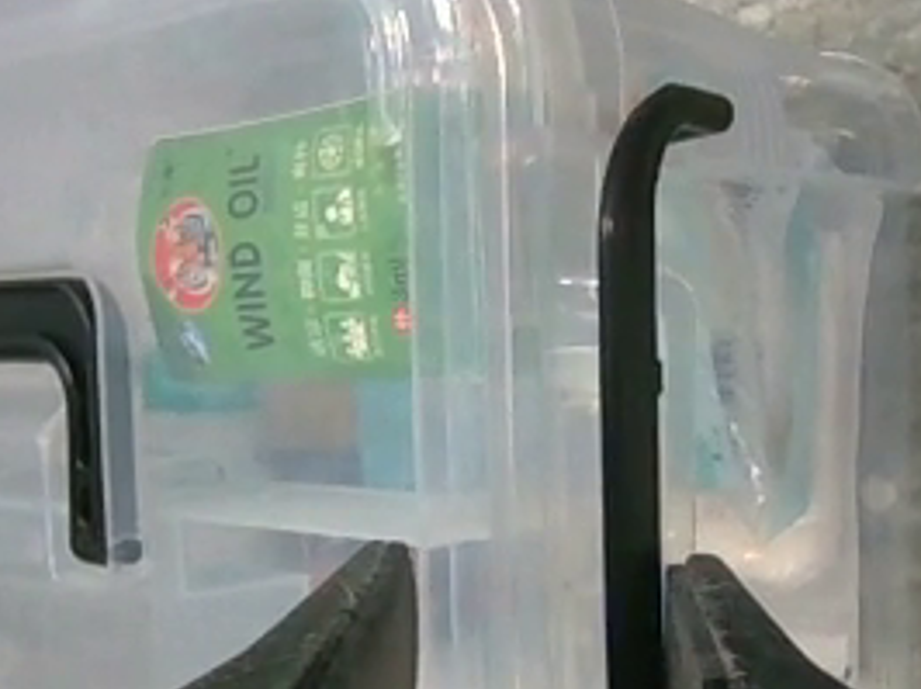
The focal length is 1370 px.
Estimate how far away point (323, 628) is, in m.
0.118
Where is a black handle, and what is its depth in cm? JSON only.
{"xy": [43, 320], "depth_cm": 19.1}
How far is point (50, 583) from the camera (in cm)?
19.8
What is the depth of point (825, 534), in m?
0.254
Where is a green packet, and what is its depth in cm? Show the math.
Pixel: (275, 219)
Edges: (270, 122), (279, 378)
Size in pixels = sqrt((279 - 270)^2 + (378 - 122)^2) = 256 px
Real size: about 3.2 cm
Distance from the camera = focal length * real size / size in pixels = 1370 * 3.2 / 256 = 17.1 cm
